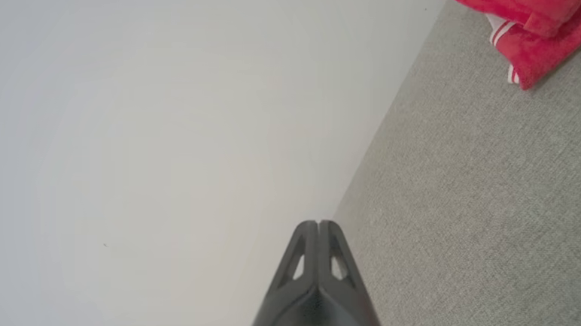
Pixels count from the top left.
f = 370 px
which of the point at (x=234, y=106) and the point at (x=520, y=42) does the camera see from farther away
Reply in plain English.
Of the two, the point at (x=234, y=106) and the point at (x=520, y=42), the farther is the point at (x=234, y=106).
depth of the point at (x=293, y=77)
In inches, please. Reply in plain English.
The point at (x=293, y=77) has a depth from the camera of 22.2 inches.
Has the point at (x=55, y=152) got more than 40 inches of space between it and the camera? (yes/no)
No
What's the range from the camera to the point at (x=95, y=222) in inches? Reply in plain English.
The z-distance from the camera to the point at (x=95, y=222) is 25.8 inches.
From where this photo was taken, how far away is the point at (x=191, y=129) in inches? Reply in plain English.
Seen from the camera, the point at (x=191, y=129) lies at a depth of 23.3 inches.
Between the point at (x=234, y=106) and the point at (x=293, y=77), what's the distance in inches? Reply in plain English.
The real-world distance between the point at (x=234, y=106) and the point at (x=293, y=77) is approximately 3.9 inches.
